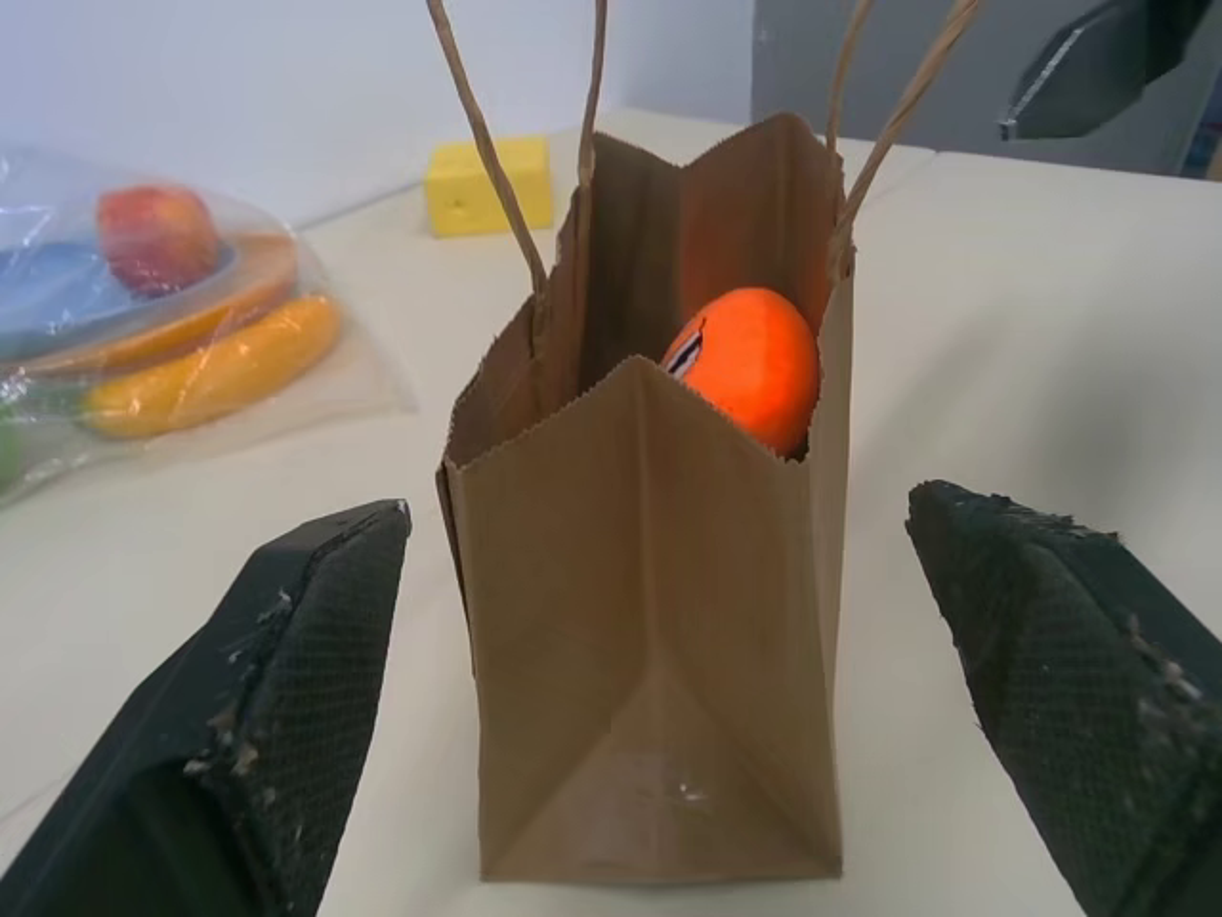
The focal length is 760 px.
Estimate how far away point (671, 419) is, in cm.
16.0
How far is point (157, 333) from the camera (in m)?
0.42
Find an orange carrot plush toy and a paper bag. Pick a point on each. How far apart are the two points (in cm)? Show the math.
Orange carrot plush toy: at (745, 352), depth ≈ 21.0 cm
Paper bag: at (646, 558), depth ≈ 19.0 cm
Gap across the image ≈ 6.1 cm
Depth gap = 21.0 - 19.0 = 2.0 cm
Straight-line distance = √(gap across the image² + depth gap²) = √(6.1² + 2.0²) = 6.4 cm
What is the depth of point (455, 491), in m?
0.14
